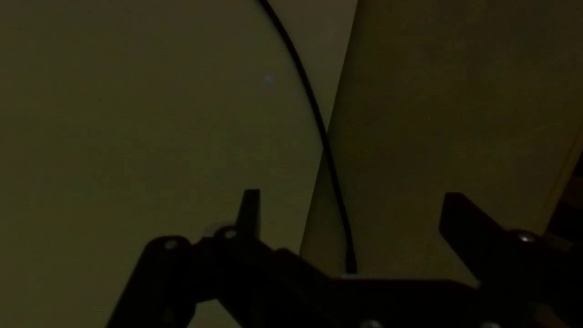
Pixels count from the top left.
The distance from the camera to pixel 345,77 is 20.4 cm.
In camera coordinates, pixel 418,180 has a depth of 22.2 cm.
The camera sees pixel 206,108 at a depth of 20.9 cm.
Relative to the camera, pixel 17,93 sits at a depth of 20.9 cm.
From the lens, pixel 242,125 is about 21.1 cm away.
